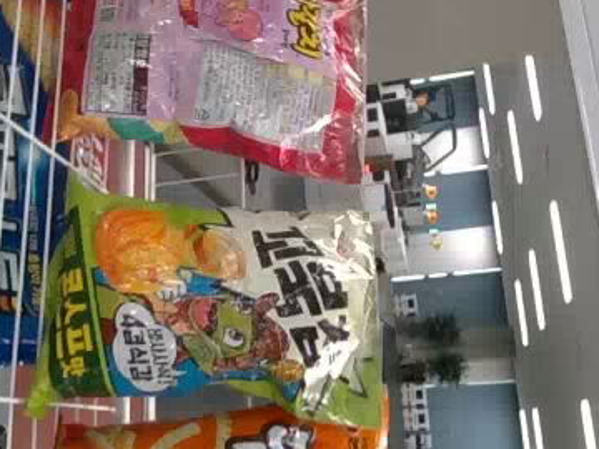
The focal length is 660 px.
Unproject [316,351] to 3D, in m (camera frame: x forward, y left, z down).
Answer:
(0.398, -0.010, 0.078)

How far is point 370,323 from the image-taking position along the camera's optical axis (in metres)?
0.434

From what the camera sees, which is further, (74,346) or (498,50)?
(498,50)

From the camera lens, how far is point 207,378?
0.370m

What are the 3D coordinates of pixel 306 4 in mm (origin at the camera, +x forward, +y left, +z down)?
(492, -5, -162)

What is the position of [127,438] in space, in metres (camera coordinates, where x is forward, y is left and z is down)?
(0.380, 0.103, 0.128)

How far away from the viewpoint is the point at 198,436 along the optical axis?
15.19 inches

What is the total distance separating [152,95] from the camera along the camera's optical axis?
0.438 m

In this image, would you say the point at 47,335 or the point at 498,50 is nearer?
the point at 47,335

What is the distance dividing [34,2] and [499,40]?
196.5 centimetres

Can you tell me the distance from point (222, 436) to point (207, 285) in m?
0.092

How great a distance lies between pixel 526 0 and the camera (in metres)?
2.074

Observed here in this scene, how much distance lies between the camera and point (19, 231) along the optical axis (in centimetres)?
44.0

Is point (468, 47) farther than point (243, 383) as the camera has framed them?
Yes

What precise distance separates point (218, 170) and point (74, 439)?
3.260 feet

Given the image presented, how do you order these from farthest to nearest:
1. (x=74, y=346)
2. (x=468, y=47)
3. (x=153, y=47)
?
1. (x=468, y=47)
2. (x=153, y=47)
3. (x=74, y=346)

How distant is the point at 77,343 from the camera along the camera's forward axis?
35.9 centimetres

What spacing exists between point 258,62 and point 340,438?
0.257m

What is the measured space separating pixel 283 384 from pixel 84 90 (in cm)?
23.2

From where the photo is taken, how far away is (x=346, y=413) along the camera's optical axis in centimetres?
40.0

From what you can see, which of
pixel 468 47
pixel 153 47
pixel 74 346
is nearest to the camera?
pixel 74 346

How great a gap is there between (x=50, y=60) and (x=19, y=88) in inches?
1.38

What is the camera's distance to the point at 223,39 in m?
0.453
